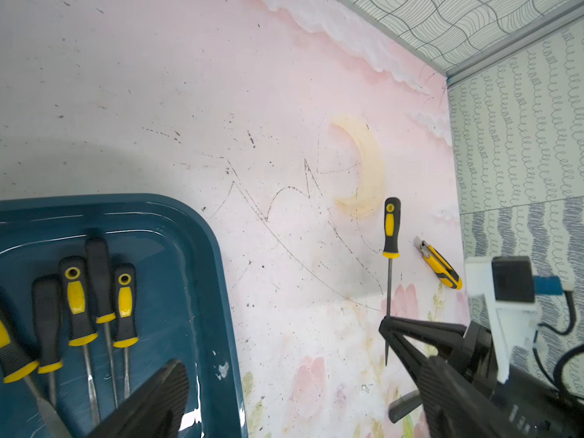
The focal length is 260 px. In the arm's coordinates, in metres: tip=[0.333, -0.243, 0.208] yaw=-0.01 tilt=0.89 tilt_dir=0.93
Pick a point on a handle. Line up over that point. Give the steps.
Handle: at (84, 333)
Where the gripper would land: (187, 319)
Offset right in the picture ≈ -0.074 m
Offset up in the picture ≈ -0.004 m
Picture right, in the arm's axes = (cos(yaw), sin(yaw)) = (cos(-0.01), sin(-0.01)) = (1.000, -0.010)
Picture up, in the arm's axes = (-sin(yaw), cos(yaw)) = (0.010, 1.000)
Move = offset right × picture right + offset up × picture up = -0.074 × (1.000, -0.010) + (-0.004) × (0.010, 1.000) = (-0.074, -0.003) m
Goal = tip + move = (0.333, -0.243) + (-0.074, -0.003) = (0.259, -0.246) m
Distance to move = √((-0.074)² + (-0.003)²) = 0.074 m
Lined up already (within 0.02 m)? 0.074 ≥ 0.02, so no
